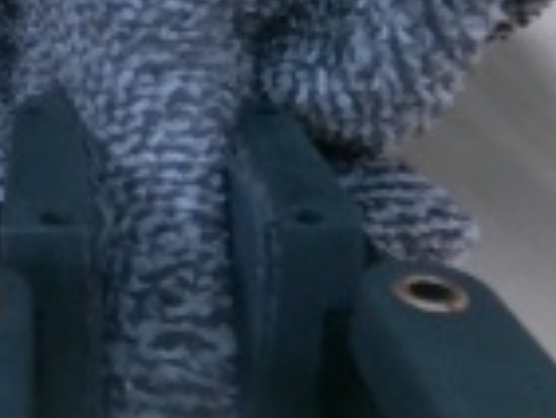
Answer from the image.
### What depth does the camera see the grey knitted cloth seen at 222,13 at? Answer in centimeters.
Approx. 8.8 centimeters.

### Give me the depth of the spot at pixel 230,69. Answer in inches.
Approx. 3.6 inches.

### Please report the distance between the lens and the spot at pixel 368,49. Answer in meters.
Approx. 0.092 meters.

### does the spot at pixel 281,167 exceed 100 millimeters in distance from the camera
No.

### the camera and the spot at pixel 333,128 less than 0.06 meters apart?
No.

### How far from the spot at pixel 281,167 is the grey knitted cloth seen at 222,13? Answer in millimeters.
Approx. 18 millimeters.

